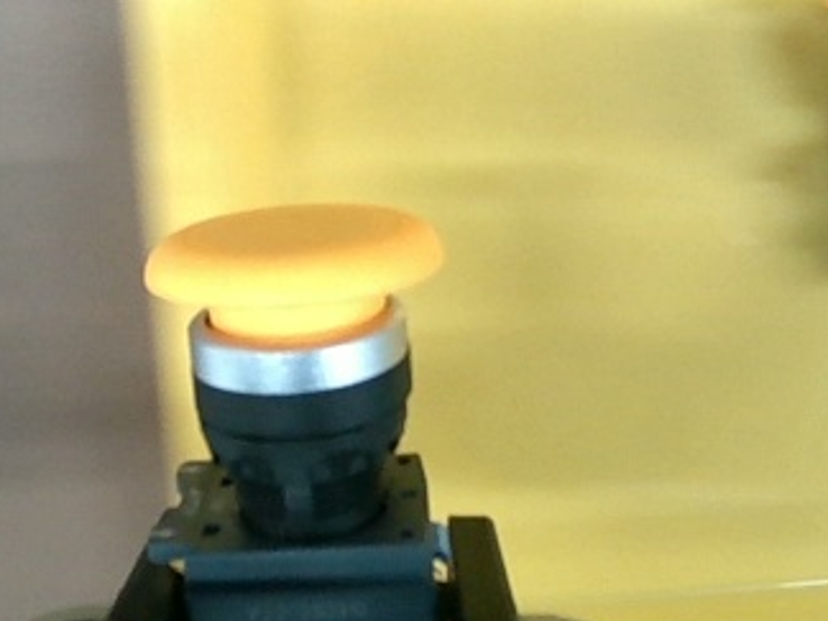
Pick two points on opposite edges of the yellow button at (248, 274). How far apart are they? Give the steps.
Physical size ≈ 3.7 cm
Endpoints: (146, 274), (430, 274)
Size in the image = 430 - 146 = 284 px
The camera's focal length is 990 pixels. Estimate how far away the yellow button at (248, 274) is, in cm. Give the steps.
Distance from the camera = focal length * physical size / size in the image = 990 * 3.7 / 284 = 12.9 cm
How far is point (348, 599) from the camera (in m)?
0.125
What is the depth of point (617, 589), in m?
0.267
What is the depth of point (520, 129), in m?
0.228
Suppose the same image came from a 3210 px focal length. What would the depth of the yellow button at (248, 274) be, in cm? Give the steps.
Distance from the camera = focal length * physical size / size in the image = 3210 * 3.7 / 284 = 41.8 cm
